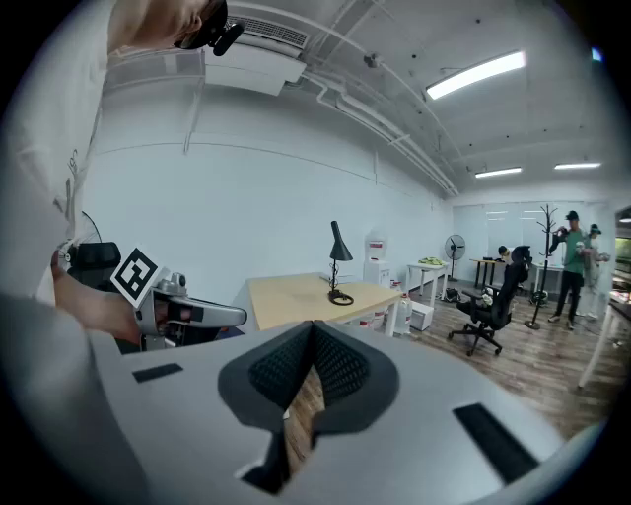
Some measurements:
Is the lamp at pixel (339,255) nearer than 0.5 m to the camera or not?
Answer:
No.
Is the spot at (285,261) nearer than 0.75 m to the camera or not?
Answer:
No.
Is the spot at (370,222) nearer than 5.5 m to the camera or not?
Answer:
Yes.
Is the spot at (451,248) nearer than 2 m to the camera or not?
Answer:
No.
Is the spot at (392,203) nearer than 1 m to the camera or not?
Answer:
No.
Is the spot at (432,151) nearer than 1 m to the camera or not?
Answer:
No.
